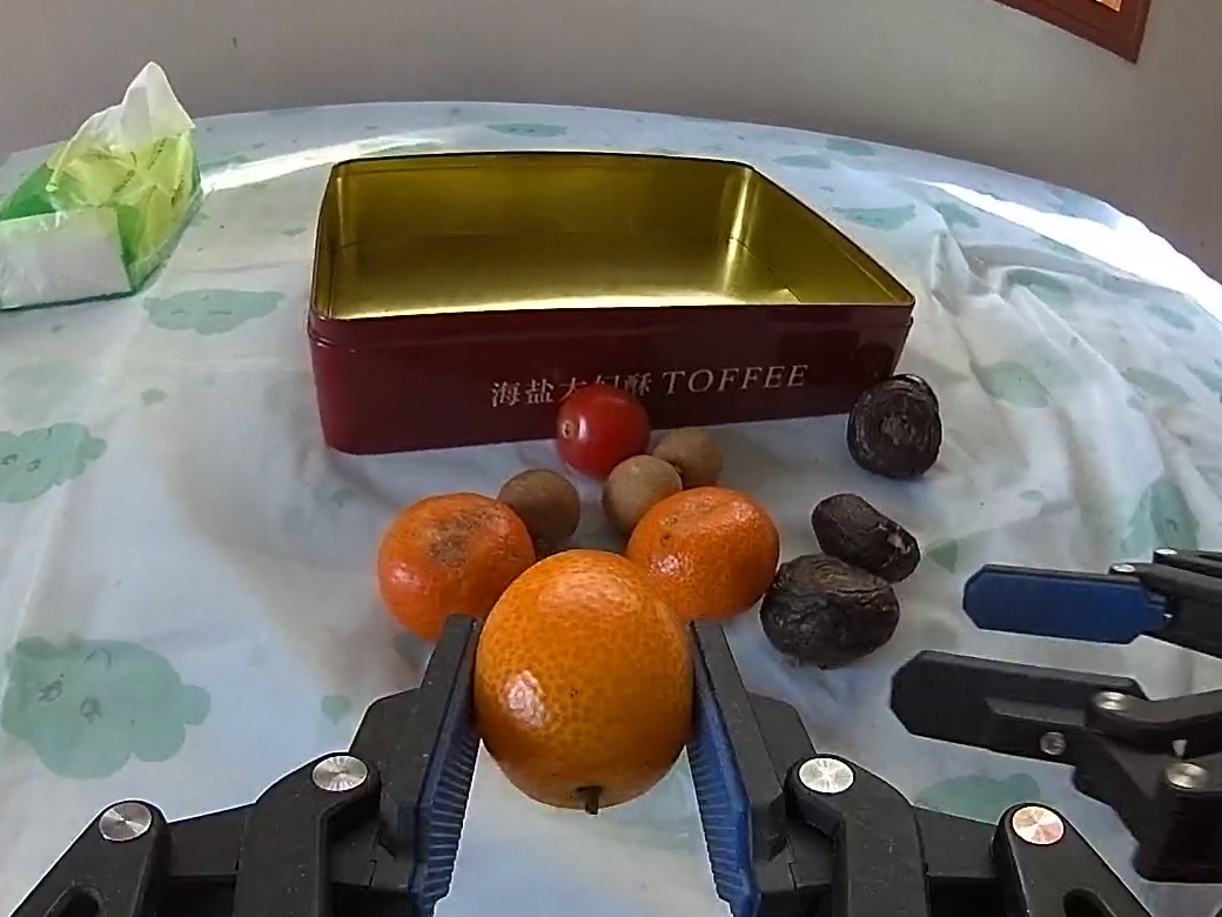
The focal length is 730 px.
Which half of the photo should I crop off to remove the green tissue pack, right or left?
Left
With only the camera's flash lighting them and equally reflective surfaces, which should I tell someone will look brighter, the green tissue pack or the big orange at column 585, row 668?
The big orange
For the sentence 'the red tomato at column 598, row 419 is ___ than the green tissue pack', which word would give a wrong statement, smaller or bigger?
Bigger
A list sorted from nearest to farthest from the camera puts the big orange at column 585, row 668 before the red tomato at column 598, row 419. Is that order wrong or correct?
Correct
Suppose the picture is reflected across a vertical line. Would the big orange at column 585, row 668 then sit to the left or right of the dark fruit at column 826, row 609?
Right
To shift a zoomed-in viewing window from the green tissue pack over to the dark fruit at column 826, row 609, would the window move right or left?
Right
